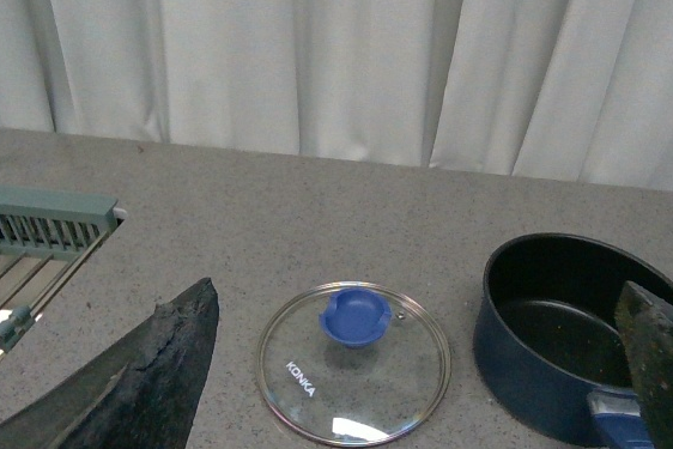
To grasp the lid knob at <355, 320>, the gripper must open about 2.1 inches.
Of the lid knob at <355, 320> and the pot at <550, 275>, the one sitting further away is the pot.
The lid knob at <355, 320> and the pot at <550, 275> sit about 8.1 inches from each other.
